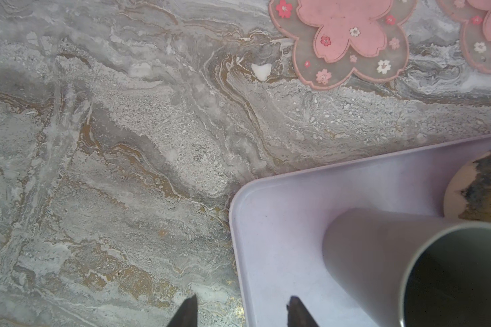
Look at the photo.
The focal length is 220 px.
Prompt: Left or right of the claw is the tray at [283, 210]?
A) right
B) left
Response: A

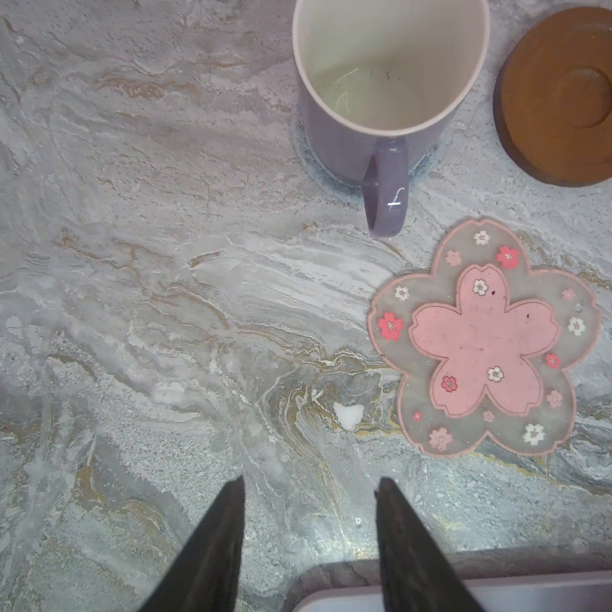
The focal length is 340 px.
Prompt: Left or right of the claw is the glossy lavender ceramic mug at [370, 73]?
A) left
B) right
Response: B

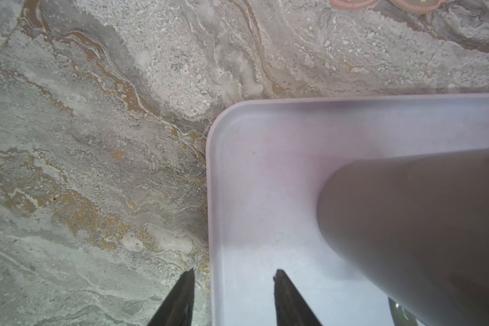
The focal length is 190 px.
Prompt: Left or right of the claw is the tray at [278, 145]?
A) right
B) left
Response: A

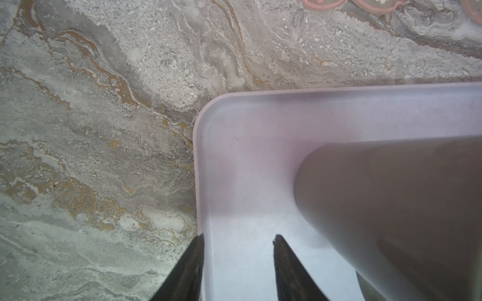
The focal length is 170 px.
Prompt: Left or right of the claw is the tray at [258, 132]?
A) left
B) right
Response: B

